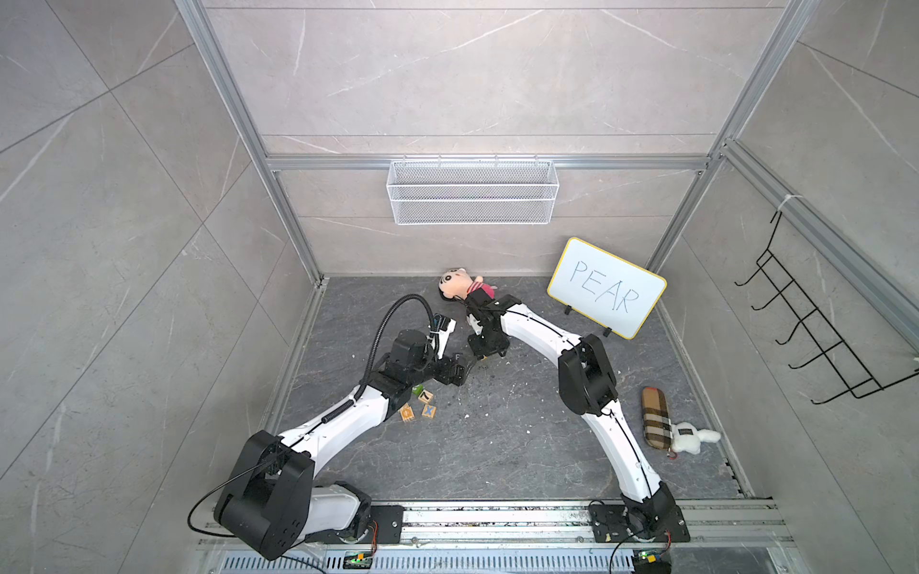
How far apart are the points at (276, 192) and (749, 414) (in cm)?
138.6
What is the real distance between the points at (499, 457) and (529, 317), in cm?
36.6
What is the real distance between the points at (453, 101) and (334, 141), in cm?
32.8
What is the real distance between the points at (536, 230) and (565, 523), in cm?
80.5
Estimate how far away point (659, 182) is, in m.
1.006
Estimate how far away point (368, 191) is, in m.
1.023
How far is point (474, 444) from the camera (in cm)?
86.9
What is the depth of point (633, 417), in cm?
90.9
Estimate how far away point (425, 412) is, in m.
0.907
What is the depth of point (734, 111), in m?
0.846
